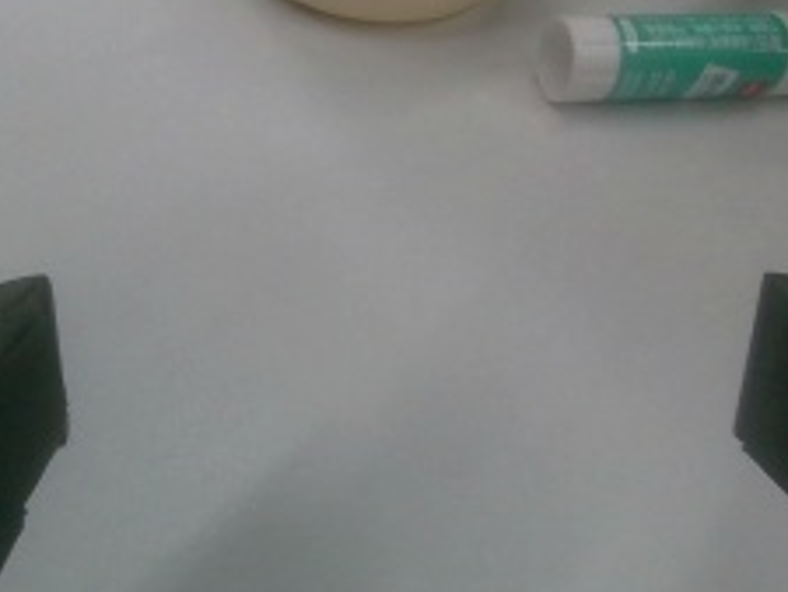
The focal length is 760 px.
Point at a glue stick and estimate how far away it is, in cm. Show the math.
Pixel: (772, 54)
Opposite edges: (697, 17), (699, 97)
Size in the image = √((699 - 697)² + (97 - 17)²) = 80 px
True size ≈ 2.3 cm
Distance = focal length × true size / size in the image = 760 × 2.3 / 80 = 21.8 cm
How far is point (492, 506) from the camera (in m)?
0.147
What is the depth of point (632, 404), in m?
0.165
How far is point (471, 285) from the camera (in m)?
0.183
